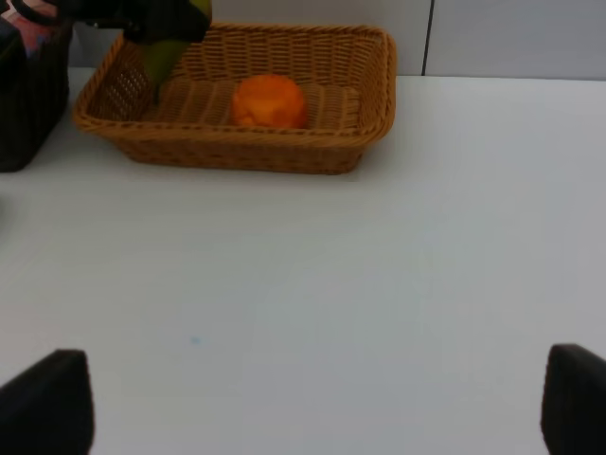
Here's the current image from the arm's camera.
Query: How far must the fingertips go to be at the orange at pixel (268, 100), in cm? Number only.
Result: 44.2
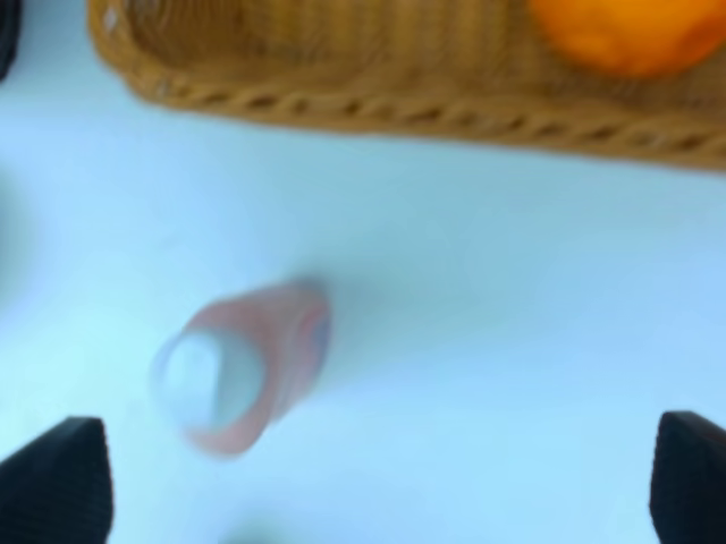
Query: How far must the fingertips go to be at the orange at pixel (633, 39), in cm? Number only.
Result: 15.9
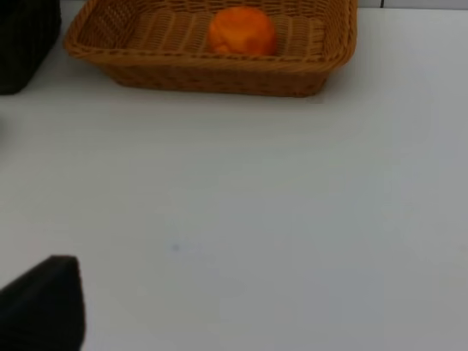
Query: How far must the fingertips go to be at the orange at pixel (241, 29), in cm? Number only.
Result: 44.2
